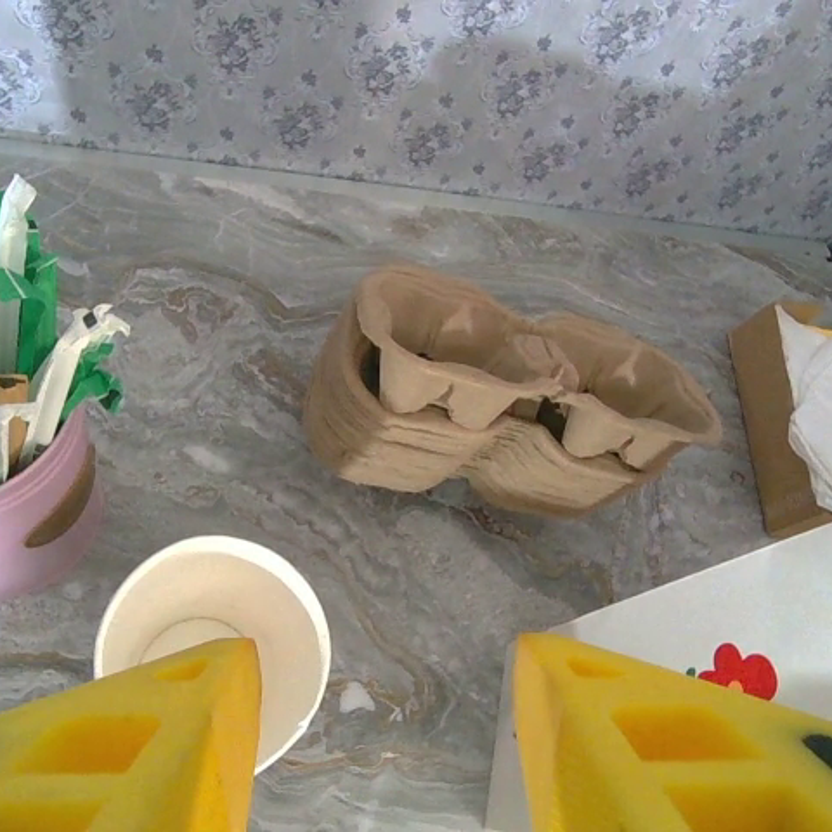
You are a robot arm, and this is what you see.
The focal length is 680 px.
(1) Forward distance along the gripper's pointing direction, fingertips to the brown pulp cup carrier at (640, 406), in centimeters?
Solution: 31.6 cm
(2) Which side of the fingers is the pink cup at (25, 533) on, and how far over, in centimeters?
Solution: 16.4 cm to the left
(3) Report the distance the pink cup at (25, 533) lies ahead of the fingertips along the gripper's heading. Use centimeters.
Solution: 18.6 cm
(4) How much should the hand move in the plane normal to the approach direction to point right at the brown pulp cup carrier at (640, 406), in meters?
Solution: 0.160 m to the right; 0.104 m down
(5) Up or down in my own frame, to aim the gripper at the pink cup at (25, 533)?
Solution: down
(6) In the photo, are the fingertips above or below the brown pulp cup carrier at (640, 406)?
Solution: below
